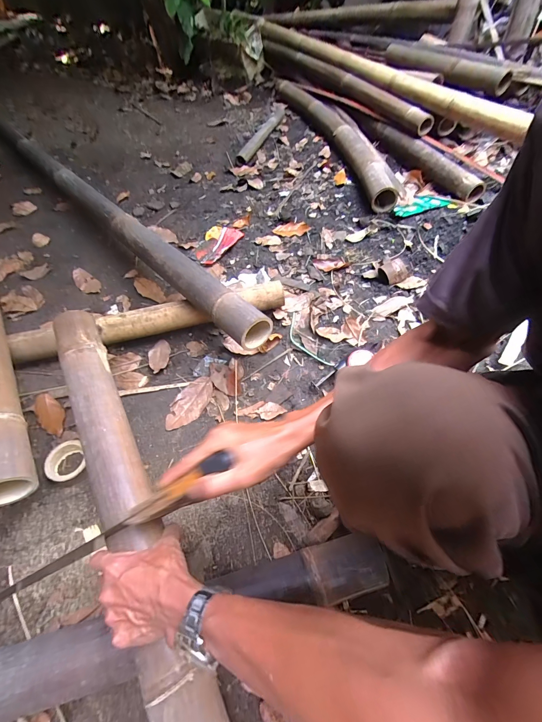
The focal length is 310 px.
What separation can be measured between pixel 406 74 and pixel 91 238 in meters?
1.253

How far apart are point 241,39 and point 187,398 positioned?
80.93 inches

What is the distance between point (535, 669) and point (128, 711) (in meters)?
0.493

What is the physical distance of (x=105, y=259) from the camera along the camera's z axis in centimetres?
88.7

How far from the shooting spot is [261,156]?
123.7 cm

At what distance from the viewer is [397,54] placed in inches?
49.26

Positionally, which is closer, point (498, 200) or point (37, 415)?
point (498, 200)

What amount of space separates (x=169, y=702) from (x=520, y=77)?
1.675 metres

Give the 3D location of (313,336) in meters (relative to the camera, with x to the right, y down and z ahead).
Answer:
(0.099, -0.056, 0.712)

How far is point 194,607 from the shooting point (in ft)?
0.860

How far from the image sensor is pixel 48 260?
897mm

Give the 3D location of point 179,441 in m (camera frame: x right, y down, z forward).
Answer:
(-0.175, 0.154, 0.587)

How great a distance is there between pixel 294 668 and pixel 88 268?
977mm

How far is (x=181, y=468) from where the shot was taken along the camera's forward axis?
0.324 m

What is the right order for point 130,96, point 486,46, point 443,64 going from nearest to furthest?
point 443,64 → point 486,46 → point 130,96

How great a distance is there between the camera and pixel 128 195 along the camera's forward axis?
3.650 feet

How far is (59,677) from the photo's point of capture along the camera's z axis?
0.348 metres

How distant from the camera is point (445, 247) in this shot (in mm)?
851

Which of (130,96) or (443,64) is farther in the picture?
(130,96)

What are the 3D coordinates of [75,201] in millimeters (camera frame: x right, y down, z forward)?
(-650, -532, 1016)

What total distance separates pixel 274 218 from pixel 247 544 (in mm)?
902

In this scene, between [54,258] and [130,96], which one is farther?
[130,96]

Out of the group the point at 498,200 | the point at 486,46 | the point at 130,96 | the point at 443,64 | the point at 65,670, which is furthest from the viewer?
the point at 130,96
